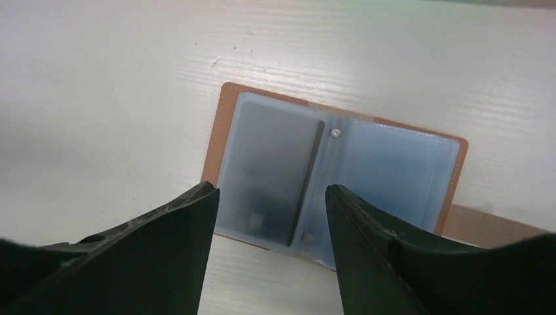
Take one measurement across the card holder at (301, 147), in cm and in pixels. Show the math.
Physical size ≈ 14.7 cm
Opposite edges: (221, 163), (440, 213)
Size in the image = √((440 - 221)² + (213 - 163)²) = 225 px
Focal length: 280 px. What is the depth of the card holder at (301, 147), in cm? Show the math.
Distance from the camera = focal length × physical size / size in the image = 280 × 14.7 / 225 = 18.3 cm
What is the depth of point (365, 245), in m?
0.087
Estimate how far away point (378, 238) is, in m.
0.078
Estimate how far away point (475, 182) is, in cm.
17.5
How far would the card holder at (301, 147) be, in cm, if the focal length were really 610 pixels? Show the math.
Distance from the camera = focal length × physical size / size in the image = 610 × 14.7 / 225 = 39.9 cm
